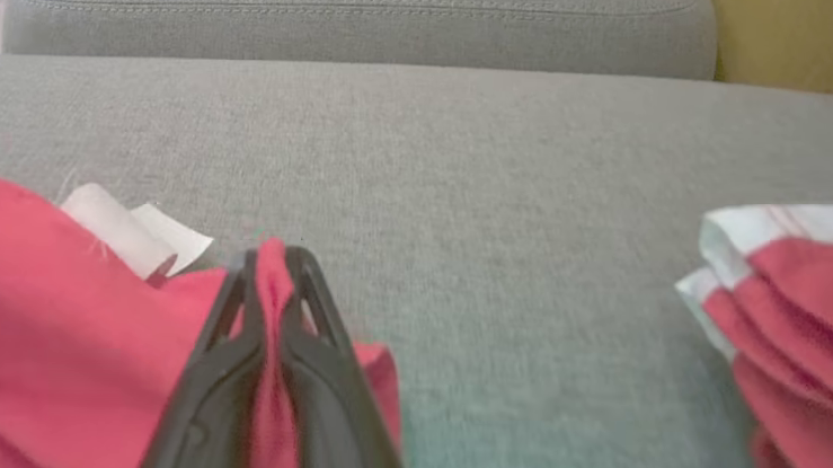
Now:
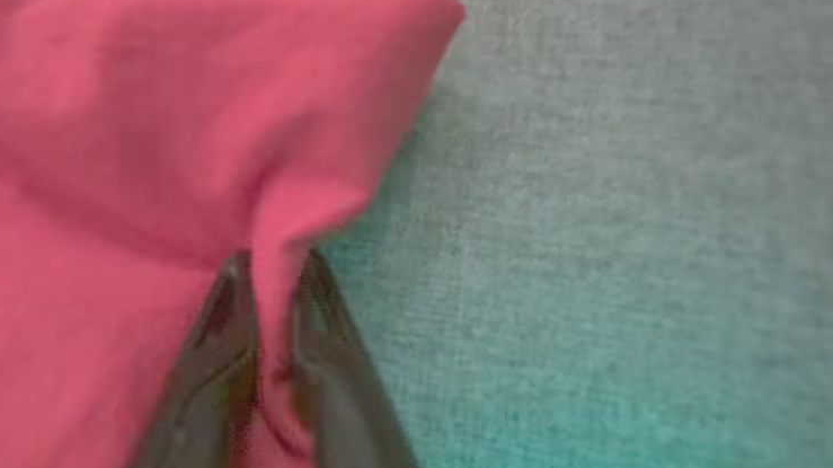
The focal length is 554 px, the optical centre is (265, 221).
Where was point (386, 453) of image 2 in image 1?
on the gripper
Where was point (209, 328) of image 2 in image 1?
moved
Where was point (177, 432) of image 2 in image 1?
on the gripper
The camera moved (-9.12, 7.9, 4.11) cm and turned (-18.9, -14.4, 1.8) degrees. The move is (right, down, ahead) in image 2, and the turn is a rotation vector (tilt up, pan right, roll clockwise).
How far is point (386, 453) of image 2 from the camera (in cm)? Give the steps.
Match in image 1: it moves with the camera, so can't triangulate
Estimated depth: about 6.2 cm
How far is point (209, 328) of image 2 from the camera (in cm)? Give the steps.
Match in image 1: it moved, so can't triangulate
Estimated depth: about 8.2 cm
